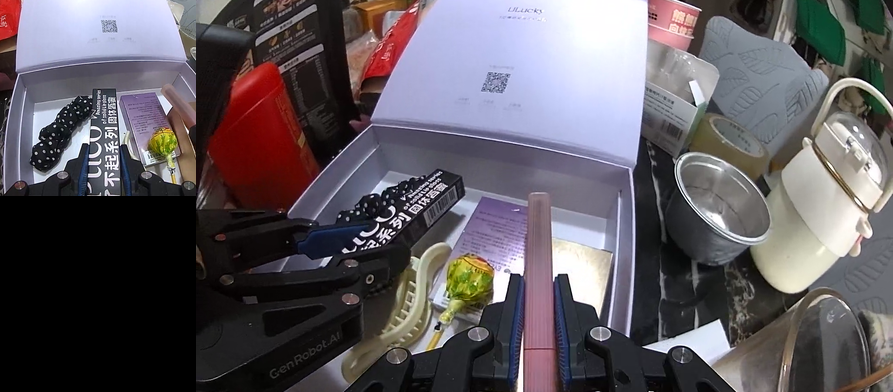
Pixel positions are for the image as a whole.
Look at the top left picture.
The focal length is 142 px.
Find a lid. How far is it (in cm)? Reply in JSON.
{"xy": [101, 12], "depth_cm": 14.5}
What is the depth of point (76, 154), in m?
0.146
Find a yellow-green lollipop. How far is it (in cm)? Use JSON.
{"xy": [162, 142], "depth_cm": 12.0}
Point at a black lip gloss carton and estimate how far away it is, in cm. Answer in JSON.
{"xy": [104, 139], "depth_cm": 11.4}
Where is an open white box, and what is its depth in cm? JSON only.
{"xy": [20, 116], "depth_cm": 12.6}
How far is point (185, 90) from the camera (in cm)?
18.2
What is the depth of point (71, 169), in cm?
8.5
